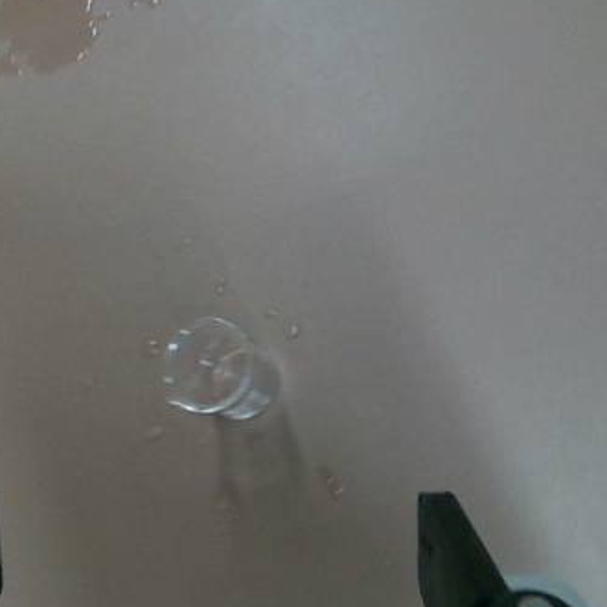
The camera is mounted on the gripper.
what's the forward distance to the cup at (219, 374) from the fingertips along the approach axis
27.8cm.
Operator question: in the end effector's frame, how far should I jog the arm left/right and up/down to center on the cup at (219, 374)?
1.0cm left / 5.4cm down.
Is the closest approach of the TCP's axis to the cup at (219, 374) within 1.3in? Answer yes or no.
No.
